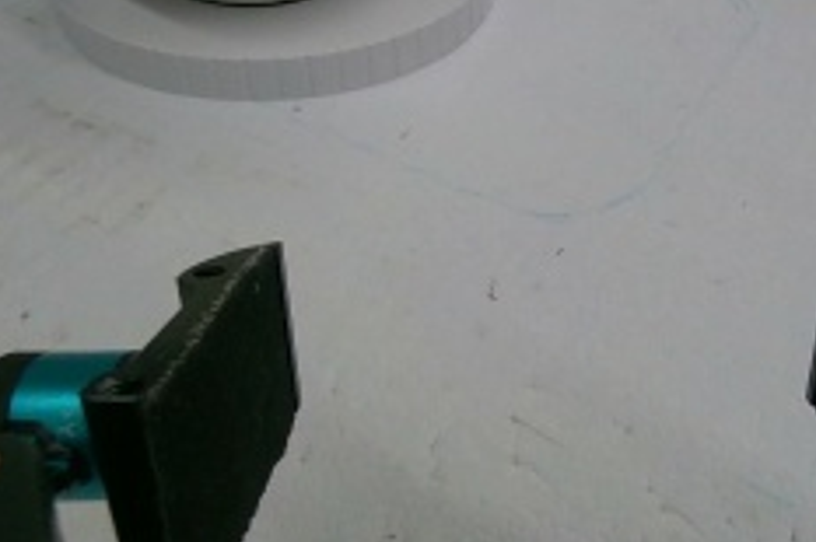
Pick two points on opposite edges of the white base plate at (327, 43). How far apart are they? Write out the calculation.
Actual span ~ 14.9 cm
Opposite edges: (62, 18), (489, 1)
Span in the image = sqrt((489 - 62)**2 + (18 - 1)**2) = 427 px
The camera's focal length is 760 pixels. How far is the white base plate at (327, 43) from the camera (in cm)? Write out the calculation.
Distance = focal length * actual span / span in the image = 760 * 14.9 / 427 = 26.5 cm
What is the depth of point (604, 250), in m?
0.211
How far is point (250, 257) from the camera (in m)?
0.101
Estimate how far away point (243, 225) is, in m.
0.212
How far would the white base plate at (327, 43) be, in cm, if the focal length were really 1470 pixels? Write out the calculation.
Distance = focal length * actual span / span in the image = 1470 * 14.9 / 427 = 51.3 cm
